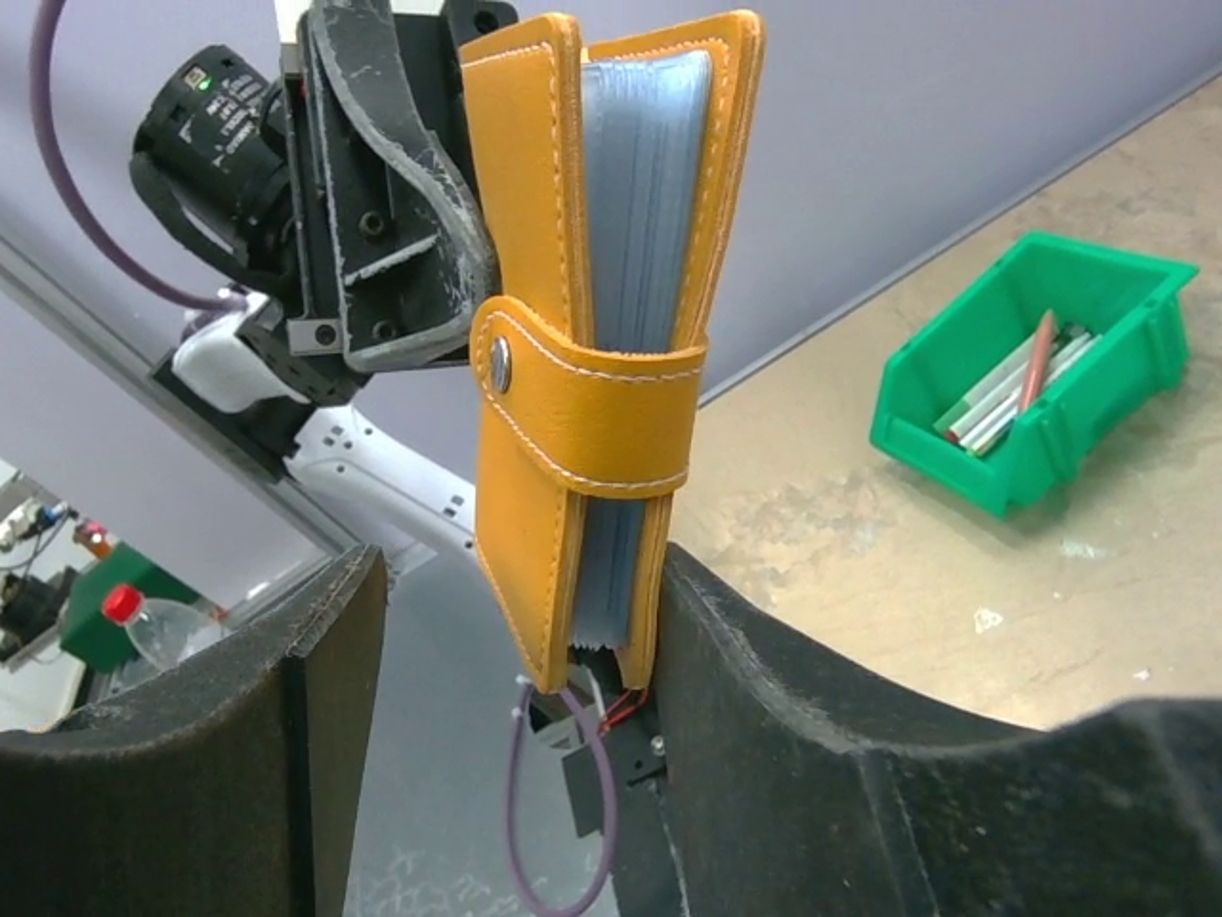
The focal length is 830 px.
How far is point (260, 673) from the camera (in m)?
0.086
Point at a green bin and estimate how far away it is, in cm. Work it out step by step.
Pixel: (1106, 287)
Edge pixels: (972, 286), (1105, 433)
Apparent size = √((1105 − 972)² + (433 − 286)²) = 198 px
True size ≈ 13.2 cm
Depth = focal length × true size / apparent size = 830 × 13.2 / 198 = 55.3 cm
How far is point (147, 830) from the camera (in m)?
0.055
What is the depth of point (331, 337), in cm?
24.1
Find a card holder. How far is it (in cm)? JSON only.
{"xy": [589, 409], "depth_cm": 11.2}
